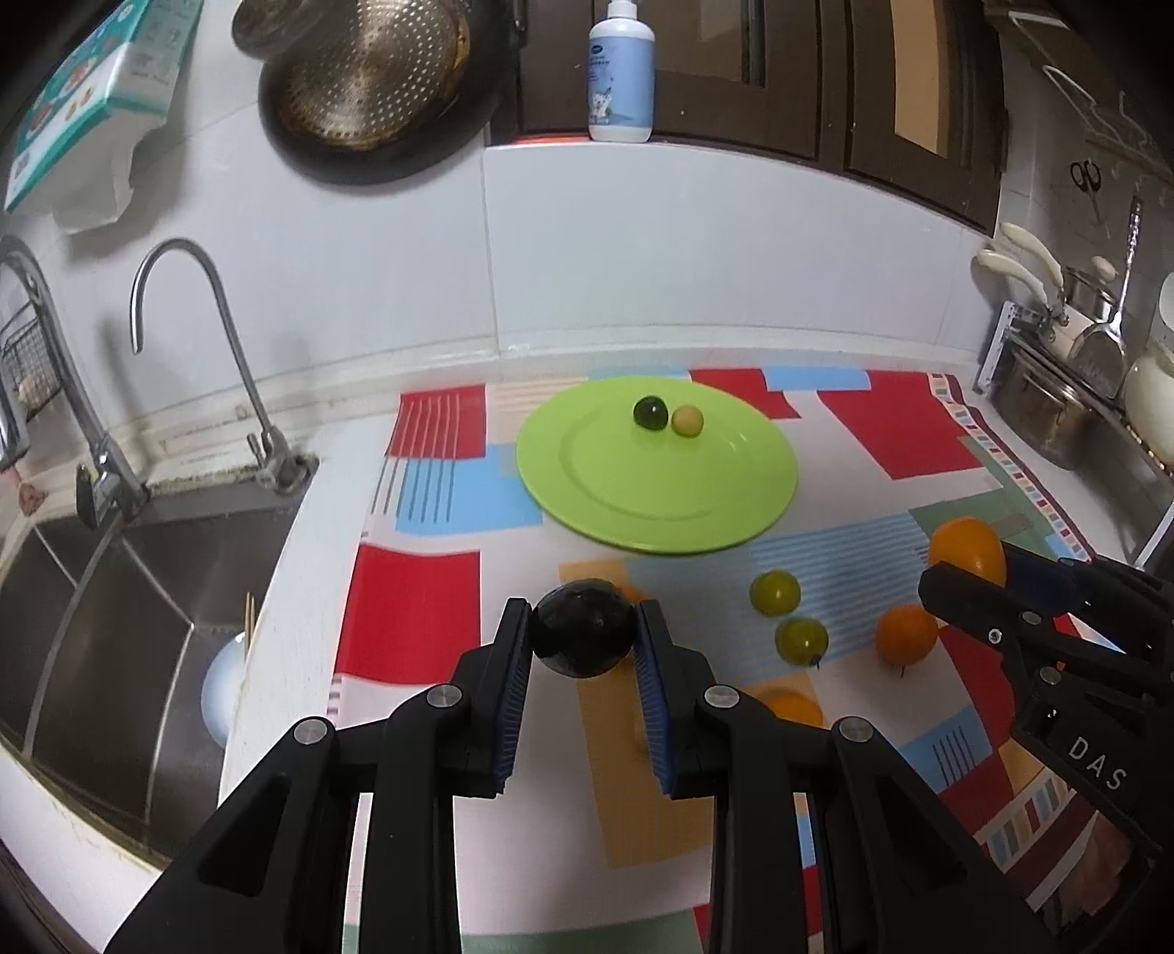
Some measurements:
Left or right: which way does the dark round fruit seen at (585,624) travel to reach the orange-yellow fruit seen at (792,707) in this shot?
right
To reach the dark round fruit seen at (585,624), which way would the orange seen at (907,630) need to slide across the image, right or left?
left
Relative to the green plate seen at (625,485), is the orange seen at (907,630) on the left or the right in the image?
right
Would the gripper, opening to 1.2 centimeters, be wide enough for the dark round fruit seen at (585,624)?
no
